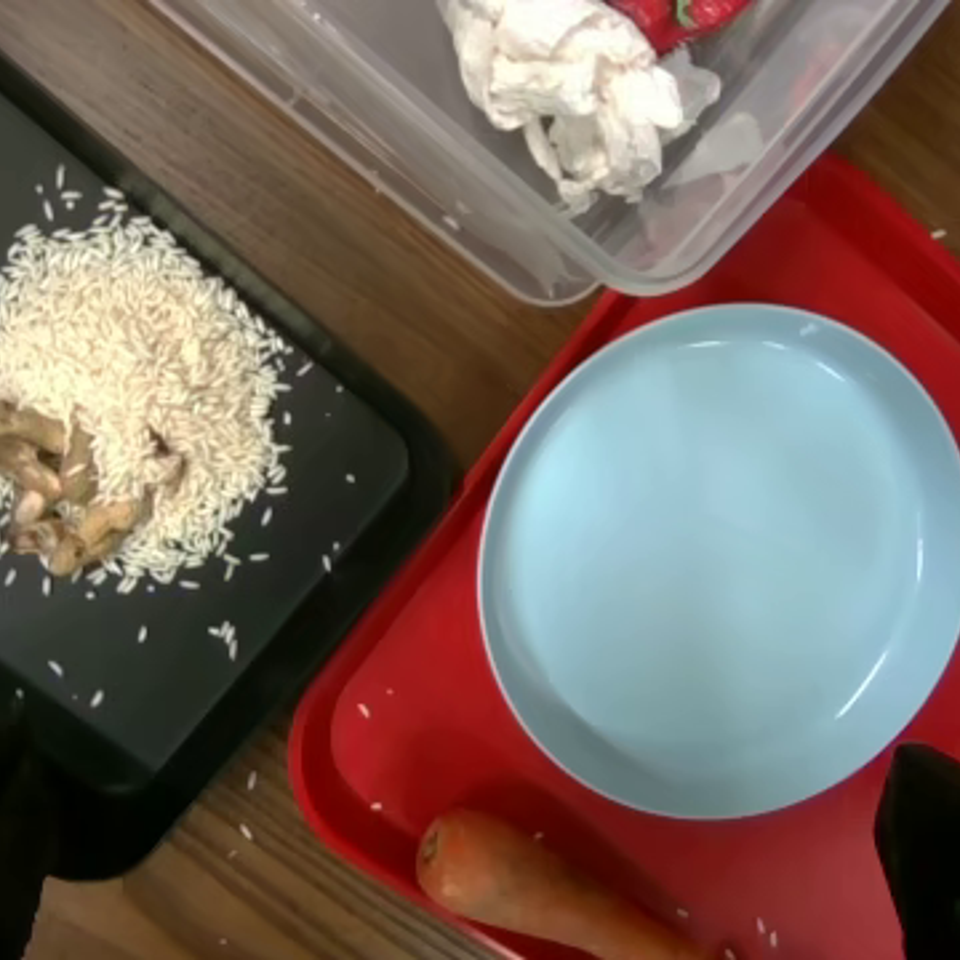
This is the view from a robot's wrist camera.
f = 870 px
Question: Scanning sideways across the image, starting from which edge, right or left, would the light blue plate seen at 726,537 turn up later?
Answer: left

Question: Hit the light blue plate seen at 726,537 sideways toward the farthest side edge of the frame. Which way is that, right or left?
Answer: left

